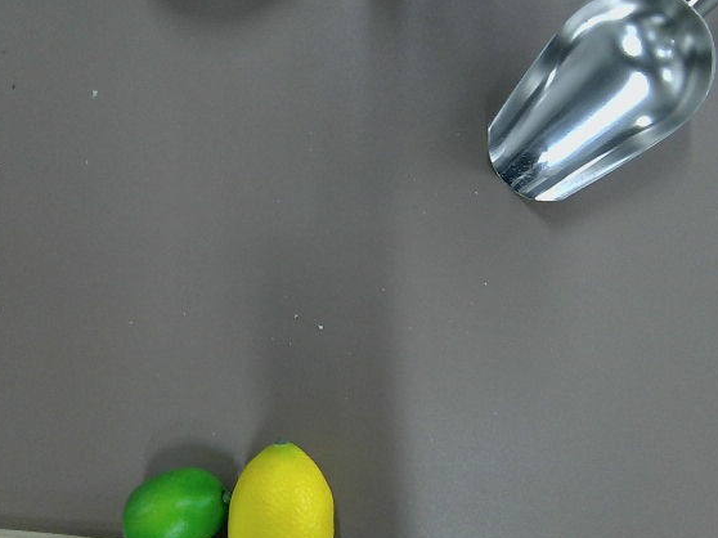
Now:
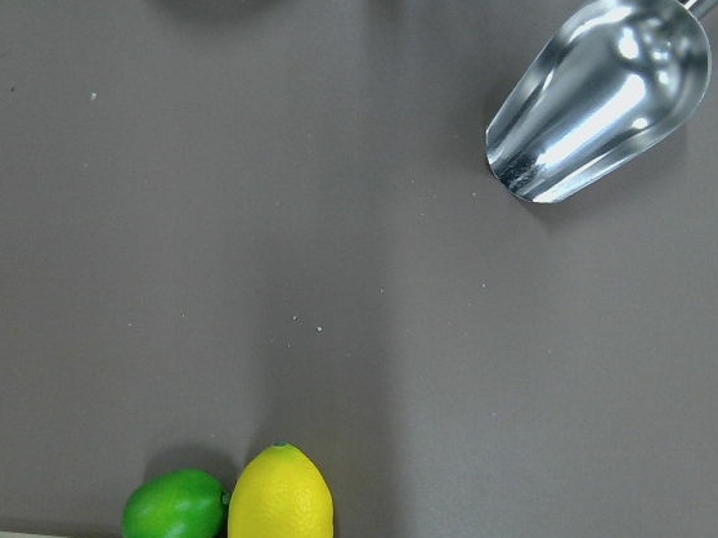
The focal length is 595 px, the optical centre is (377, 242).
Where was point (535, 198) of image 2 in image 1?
[538, 197]
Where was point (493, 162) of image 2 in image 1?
[495, 160]
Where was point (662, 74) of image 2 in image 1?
[665, 71]
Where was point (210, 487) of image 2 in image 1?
[211, 485]
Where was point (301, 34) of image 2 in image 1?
[303, 31]
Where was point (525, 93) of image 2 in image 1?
[528, 90]
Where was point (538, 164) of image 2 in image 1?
[540, 162]
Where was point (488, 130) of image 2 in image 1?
[490, 128]
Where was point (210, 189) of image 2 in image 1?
[211, 187]
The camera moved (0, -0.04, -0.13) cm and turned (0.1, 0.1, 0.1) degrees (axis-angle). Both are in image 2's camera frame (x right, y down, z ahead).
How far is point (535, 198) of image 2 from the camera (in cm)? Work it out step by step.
Same point in image 1: (538, 197)
Lens distortion: small
With the camera's turn undone = (538, 197) rotated by (-0.1, -0.1, -0.1) degrees = (537, 198)
Disparity in x = 537 - 535 = 2 px, too small to triangulate
Depth by eye ~ 40.1 cm
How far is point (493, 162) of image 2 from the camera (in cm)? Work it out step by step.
Same point in image 1: (495, 160)
Lens distortion: small
With the camera's turn undone = (495, 160) rotated by (-0.1, -0.1, -0.1) degrees = (494, 161)
Disparity in x = 494 - 493 = 1 px, too small to triangulate
Depth by eye ~ 40.8 cm
